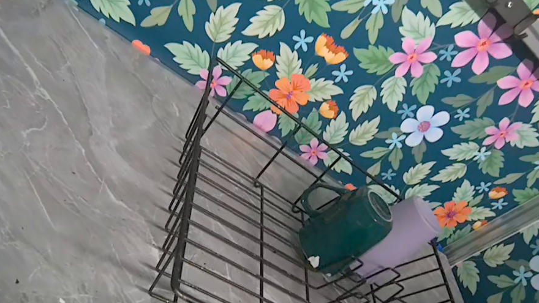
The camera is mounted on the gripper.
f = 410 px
Query: Find the true width of the green mug. [mm] Leave out the unit.
Result: 117
Query: Along the viewing direction, how far away is the green mug? [mm] Leave out the unit.
Result: 533
Query: depth from camera for the lilac tumbler
[mm] Leave out the unit.
Result: 578
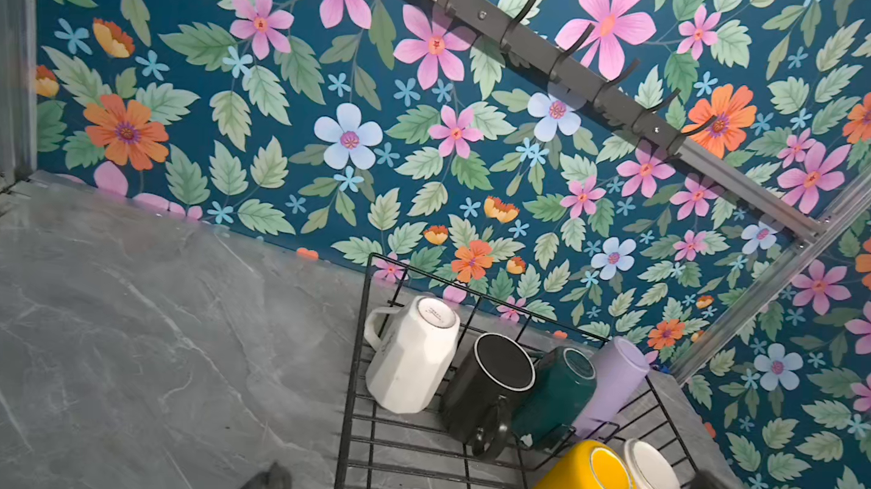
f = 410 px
Query: Find the true width of the black mug at column 492, row 383. [mm] Leave out the unit.
Result: 80
Query: Along the viewing direction, how far away is the lilac tumbler? [mm] Leave out the unit.
Result: 545
Query: depth from camera for the dark green mug at column 565, row 373
[mm] Leave out the unit.
Result: 485
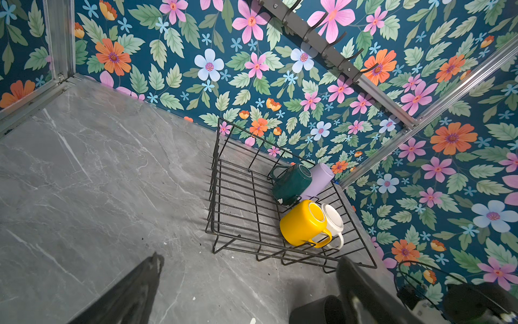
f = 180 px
Query: Along the viewing direction, how far away is the yellow mug at column 304, row 222? [mm] Leave out the unit.
Result: 427
Query: depth from camera for the white mug at column 335, row 224
[mm] Leave out the unit.
Result: 487
